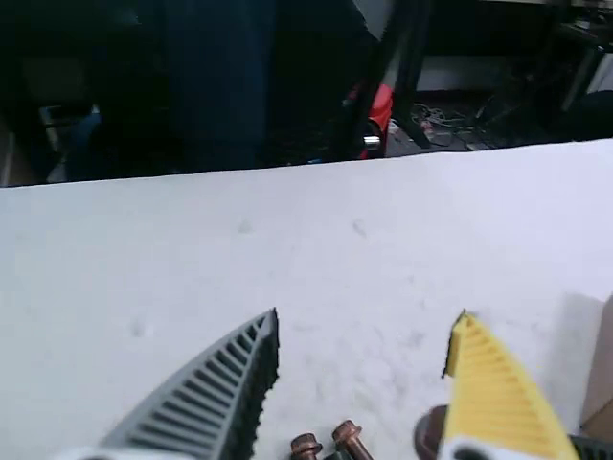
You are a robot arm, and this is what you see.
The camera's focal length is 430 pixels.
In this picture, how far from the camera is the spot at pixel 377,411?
10.5 inches
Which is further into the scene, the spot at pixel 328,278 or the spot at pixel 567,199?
The spot at pixel 567,199
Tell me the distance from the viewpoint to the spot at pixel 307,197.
16.7 inches
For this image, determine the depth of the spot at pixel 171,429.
3.2 inches
